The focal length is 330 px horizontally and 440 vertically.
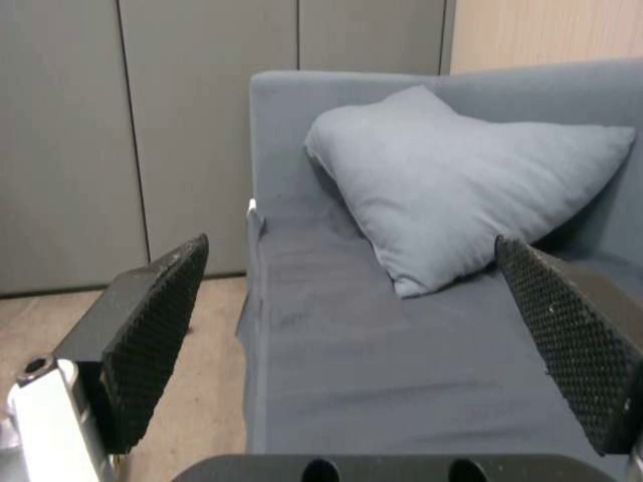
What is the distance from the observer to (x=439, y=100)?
103.4 centimetres

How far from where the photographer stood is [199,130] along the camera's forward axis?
1.225 m

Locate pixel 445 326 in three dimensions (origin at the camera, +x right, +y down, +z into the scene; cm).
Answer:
(15.4, 8.0, 40.9)

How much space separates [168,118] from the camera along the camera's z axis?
1.187 meters

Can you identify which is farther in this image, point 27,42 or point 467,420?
point 27,42

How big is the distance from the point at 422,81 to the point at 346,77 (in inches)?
11.33

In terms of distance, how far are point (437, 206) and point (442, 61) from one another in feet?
3.297

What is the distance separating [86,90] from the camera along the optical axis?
1.108 meters

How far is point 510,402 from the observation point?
0.990 feet

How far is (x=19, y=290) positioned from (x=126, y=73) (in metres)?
0.781

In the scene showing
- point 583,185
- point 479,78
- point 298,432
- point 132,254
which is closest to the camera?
point 298,432

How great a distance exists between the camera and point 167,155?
4.025 ft

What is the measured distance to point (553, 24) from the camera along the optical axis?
86.2 centimetres

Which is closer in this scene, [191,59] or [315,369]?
[315,369]

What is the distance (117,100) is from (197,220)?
0.422 meters

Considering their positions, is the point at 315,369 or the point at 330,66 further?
the point at 330,66

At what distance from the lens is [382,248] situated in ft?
1.949

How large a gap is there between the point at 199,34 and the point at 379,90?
25.46 inches

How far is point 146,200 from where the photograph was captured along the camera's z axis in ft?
4.138

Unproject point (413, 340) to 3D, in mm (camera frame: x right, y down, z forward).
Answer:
(106, 87, 381)

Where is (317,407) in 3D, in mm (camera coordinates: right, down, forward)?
(-5, 110, 286)

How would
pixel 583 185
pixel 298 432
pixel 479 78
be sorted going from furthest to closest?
pixel 479 78 > pixel 583 185 > pixel 298 432

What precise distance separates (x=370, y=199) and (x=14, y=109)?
124.1 centimetres
